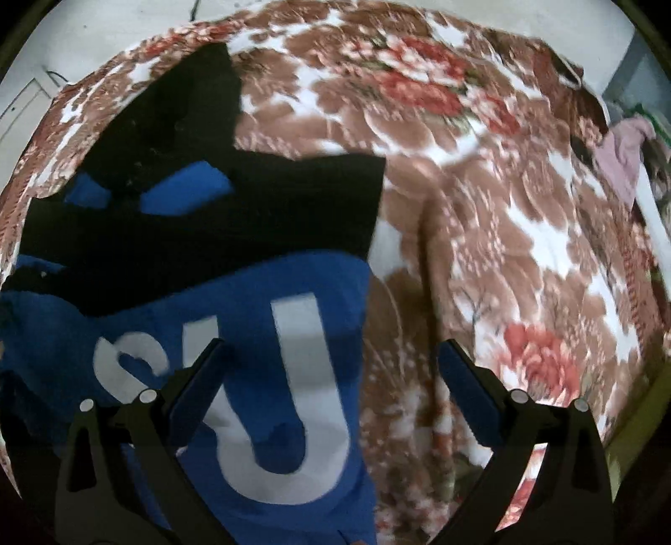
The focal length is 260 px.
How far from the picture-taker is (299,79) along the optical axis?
0.312m

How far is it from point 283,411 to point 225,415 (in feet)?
0.135

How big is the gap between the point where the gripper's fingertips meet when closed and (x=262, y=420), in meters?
0.079

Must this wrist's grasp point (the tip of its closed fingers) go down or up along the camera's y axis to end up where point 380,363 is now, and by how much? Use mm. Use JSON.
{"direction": "down", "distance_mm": 31}

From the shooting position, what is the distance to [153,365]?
15.0 cm

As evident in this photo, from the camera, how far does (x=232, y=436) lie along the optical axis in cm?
13.6

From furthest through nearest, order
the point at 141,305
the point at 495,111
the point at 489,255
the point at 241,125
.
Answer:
the point at 495,111 > the point at 241,125 > the point at 489,255 > the point at 141,305

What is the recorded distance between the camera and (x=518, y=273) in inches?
8.41

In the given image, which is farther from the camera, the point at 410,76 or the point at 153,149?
the point at 410,76

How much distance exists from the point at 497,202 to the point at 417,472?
27.8 cm

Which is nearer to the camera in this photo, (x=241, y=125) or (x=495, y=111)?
(x=241, y=125)

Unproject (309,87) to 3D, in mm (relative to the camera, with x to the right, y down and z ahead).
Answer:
(-37, -262, 299)

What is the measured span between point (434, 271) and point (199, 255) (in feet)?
0.593

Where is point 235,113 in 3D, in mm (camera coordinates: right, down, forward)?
(-117, -184, 244)

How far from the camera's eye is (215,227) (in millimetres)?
188

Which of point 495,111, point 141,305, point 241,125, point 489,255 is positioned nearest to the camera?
point 141,305

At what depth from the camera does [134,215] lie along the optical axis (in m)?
0.196

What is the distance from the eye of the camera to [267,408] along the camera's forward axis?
145 millimetres

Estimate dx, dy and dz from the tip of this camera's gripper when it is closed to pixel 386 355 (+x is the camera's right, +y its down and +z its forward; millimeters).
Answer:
(36, 25, 48)

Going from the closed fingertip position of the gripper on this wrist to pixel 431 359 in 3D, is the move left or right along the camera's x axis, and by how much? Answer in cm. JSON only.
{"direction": "right", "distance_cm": 7.1}

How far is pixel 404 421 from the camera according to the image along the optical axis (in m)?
0.160

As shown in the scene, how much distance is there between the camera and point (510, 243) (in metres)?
0.227

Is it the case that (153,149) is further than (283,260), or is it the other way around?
(153,149)

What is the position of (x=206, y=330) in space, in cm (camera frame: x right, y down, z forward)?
(-9.1, 4.2, 16.1)

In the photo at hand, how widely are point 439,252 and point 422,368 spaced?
3.48 inches

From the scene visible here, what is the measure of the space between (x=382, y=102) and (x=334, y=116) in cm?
8.7

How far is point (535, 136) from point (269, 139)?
45.3 centimetres
